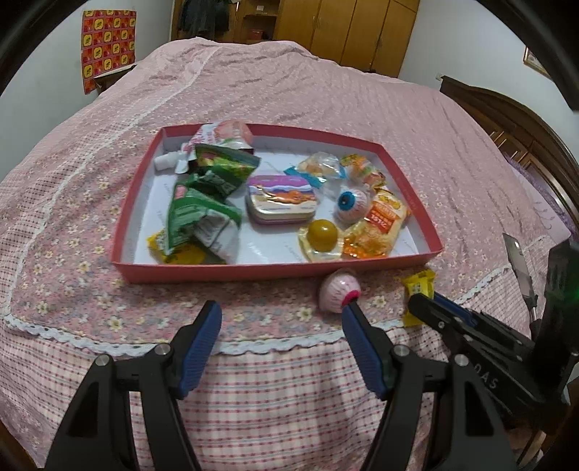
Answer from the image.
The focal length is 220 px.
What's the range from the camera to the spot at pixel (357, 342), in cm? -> Looking through the camera, the spot at pixel (357, 342) is about 9cm away.
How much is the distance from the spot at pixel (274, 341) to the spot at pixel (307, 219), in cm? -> The actual distance between the spot at pixel (274, 341) and the spot at pixel (307, 219) is close to 10cm.
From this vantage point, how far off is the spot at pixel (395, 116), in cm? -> The spot at pixel (395, 116) lies at roughly 60cm from the camera.
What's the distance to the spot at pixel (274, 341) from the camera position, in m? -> The spot at pixel (274, 341) lies at roughly 0.14m from the camera.
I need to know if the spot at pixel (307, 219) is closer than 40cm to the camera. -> Yep.
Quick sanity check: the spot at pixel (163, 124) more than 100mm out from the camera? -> Yep.
